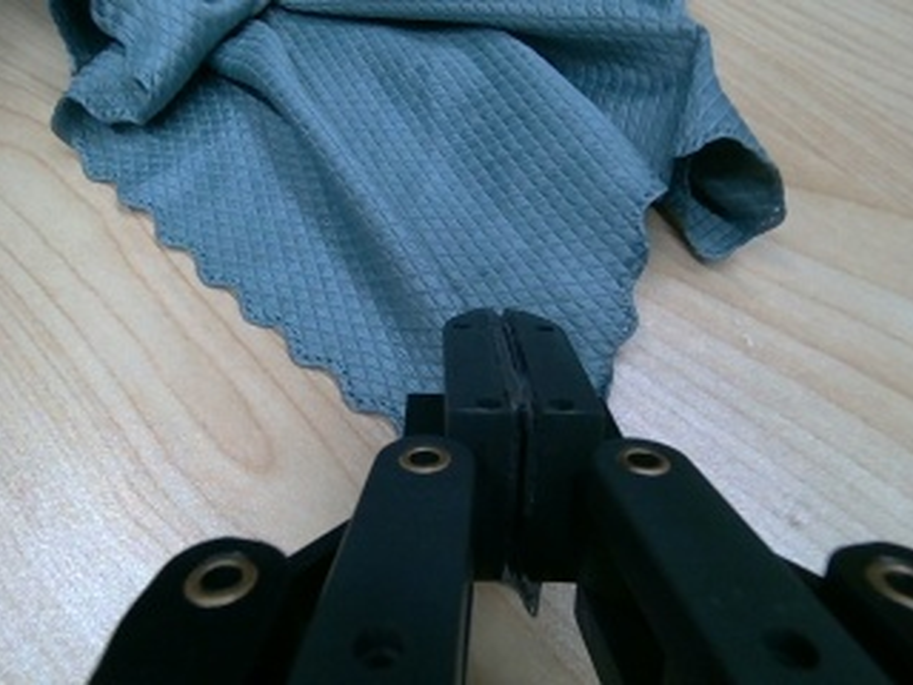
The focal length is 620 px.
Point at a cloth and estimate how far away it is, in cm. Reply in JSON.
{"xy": [403, 158], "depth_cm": 12.5}
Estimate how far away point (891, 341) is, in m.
0.122
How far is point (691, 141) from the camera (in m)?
0.103
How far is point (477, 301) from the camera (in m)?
0.103
